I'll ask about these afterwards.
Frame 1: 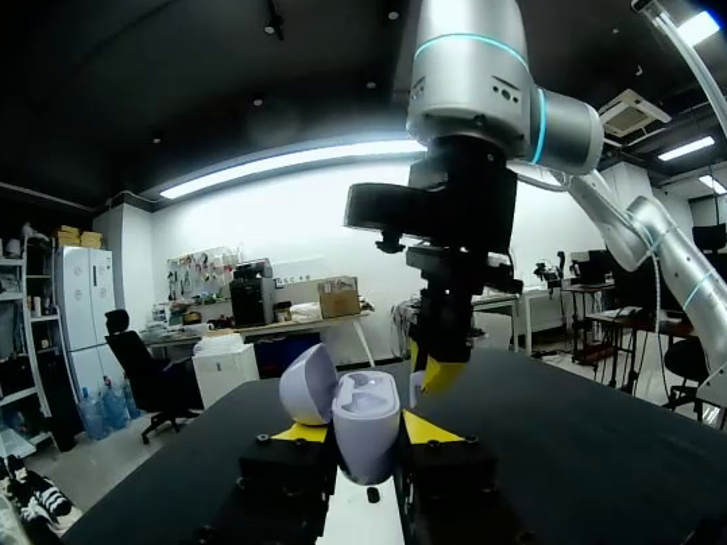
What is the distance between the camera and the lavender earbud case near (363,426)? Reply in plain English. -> I'd say 9 cm.
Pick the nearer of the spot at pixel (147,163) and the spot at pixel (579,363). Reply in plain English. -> The closer one is the spot at pixel (579,363).
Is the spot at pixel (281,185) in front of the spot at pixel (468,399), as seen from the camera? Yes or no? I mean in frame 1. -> No.
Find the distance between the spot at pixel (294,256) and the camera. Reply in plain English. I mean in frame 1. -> The spot at pixel (294,256) sits about 314 cm away.
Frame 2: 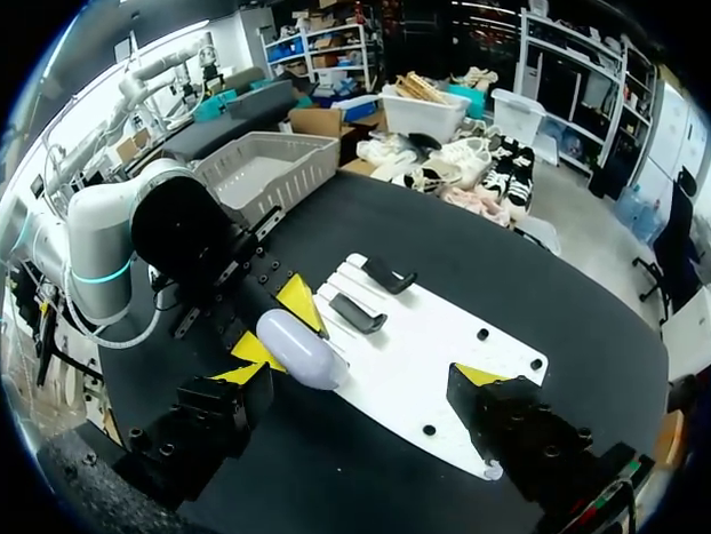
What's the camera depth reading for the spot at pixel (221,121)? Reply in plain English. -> The spot at pixel (221,121) sits about 118 cm away.
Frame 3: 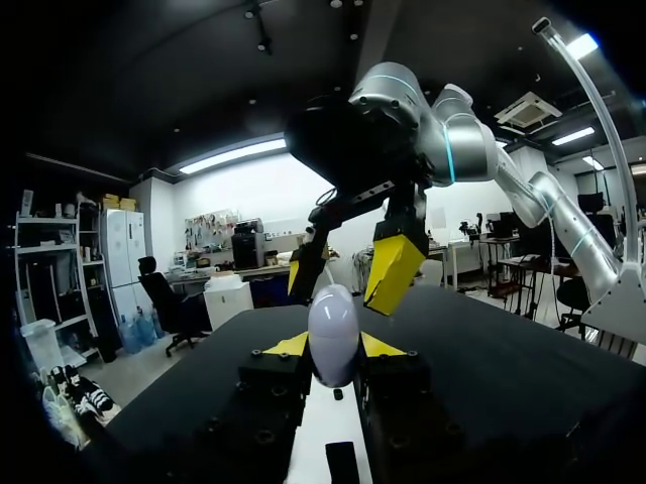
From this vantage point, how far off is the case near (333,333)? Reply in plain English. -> Maybe 10 cm.
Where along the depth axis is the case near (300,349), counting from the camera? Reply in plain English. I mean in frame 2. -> I'd estimate 10 cm.
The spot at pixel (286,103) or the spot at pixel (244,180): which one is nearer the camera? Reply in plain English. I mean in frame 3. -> The spot at pixel (286,103) is closer.
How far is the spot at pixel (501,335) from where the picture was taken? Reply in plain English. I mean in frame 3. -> I'd estimate 27 cm.
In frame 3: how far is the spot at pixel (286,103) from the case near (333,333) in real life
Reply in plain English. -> Looks like 339 cm.
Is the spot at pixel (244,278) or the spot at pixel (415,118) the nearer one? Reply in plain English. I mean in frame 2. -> That would be the spot at pixel (244,278).
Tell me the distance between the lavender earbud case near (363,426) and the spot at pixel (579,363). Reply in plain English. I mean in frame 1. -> It's about 306 cm.
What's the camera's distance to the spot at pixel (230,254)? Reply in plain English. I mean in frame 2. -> 16 cm or so.
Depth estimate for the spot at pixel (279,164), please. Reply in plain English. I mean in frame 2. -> Roughly 56 cm from the viewpoint.
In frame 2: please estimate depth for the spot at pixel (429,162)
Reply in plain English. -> Looks like 69 cm.
